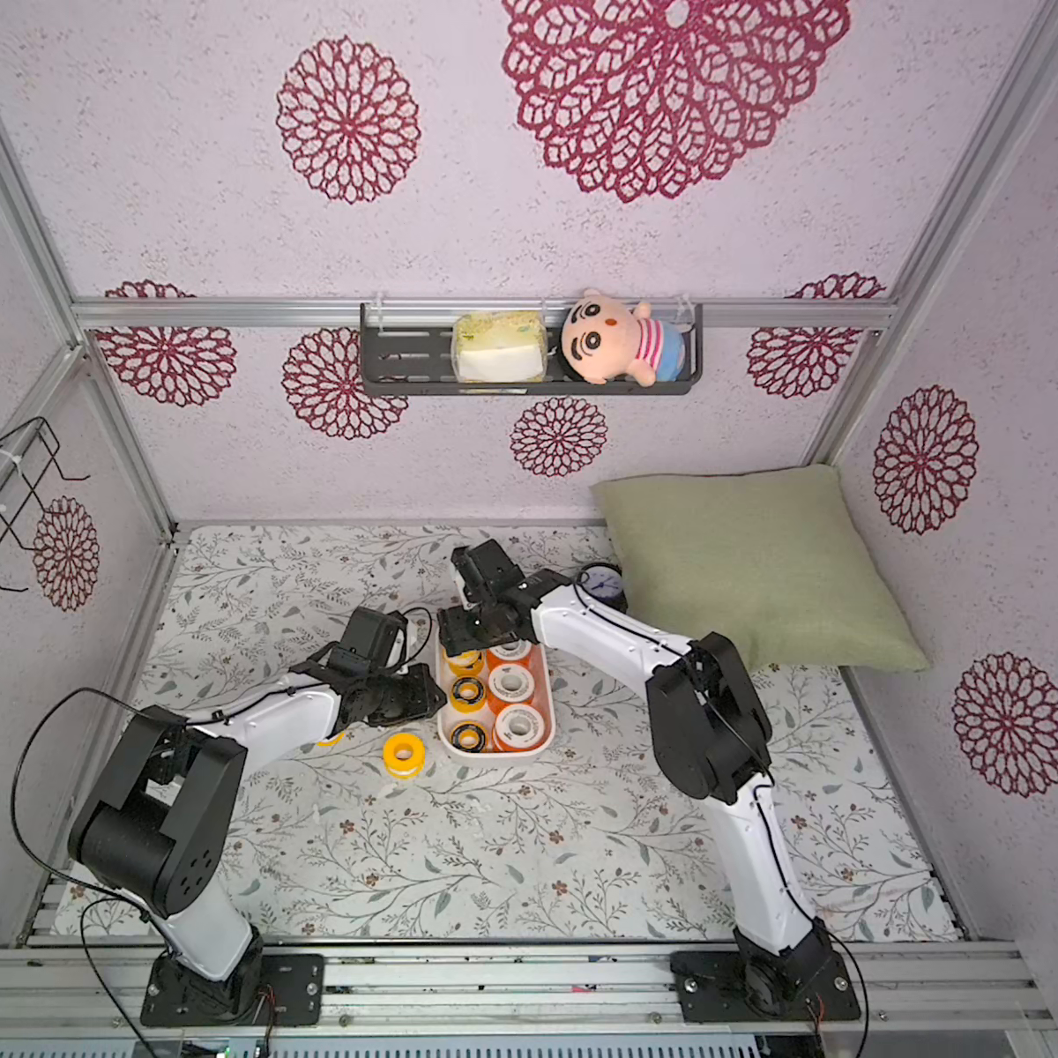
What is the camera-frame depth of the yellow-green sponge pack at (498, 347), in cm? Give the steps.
Edge pixels: (452, 347), (545, 347)
Actual size: about 12.9 cm
Apparent size = 545 - 452 = 93 px
Focal length: about 660 px
Depth = focal length * actual size / apparent size = 660 * 12.9 / 93 = 91.5 cm
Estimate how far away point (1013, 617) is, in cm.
79.2
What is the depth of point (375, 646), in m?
0.760
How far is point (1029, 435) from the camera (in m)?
0.769
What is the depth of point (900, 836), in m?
0.873
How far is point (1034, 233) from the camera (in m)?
0.758
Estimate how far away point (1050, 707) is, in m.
0.743
